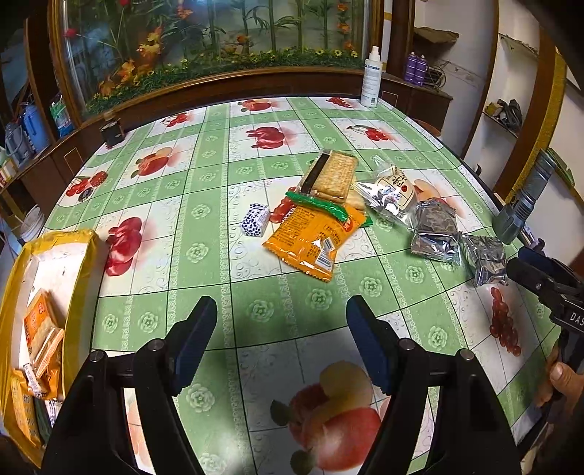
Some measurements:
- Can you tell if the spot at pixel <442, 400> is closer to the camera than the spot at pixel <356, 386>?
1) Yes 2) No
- 1
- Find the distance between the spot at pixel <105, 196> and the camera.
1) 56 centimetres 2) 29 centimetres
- 2
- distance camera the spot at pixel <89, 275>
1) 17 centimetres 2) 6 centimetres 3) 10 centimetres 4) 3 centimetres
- 1
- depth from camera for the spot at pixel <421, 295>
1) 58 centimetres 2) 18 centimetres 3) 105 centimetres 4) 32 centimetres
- 2
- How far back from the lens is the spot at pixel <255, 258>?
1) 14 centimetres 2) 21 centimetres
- 2
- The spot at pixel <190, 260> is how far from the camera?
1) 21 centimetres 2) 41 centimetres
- 1
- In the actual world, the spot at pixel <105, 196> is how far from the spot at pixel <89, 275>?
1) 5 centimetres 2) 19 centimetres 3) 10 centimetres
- 2
